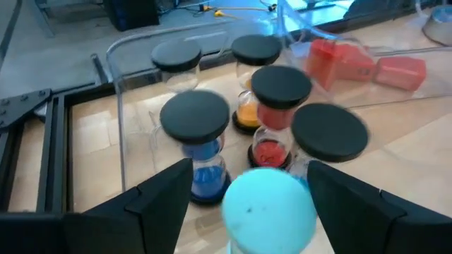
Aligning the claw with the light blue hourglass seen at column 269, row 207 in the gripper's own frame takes 10 mm to the right and 17 mm down.
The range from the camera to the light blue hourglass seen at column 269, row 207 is 109 mm.
